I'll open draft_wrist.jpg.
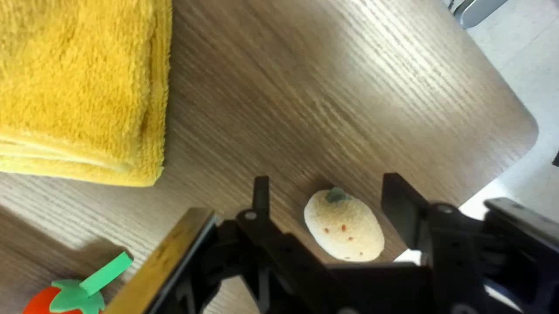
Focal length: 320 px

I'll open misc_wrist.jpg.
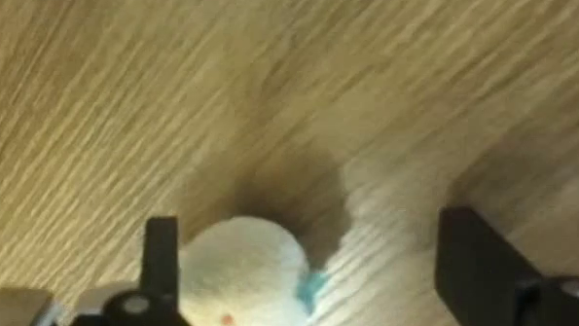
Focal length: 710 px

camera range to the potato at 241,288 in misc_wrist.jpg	16 cm.
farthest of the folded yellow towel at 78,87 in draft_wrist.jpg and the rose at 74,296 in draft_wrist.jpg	The rose.
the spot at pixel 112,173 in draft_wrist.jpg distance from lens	19 cm.
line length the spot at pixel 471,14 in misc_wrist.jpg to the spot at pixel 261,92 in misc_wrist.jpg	5 cm.
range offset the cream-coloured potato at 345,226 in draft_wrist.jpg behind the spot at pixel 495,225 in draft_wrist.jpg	8 cm.
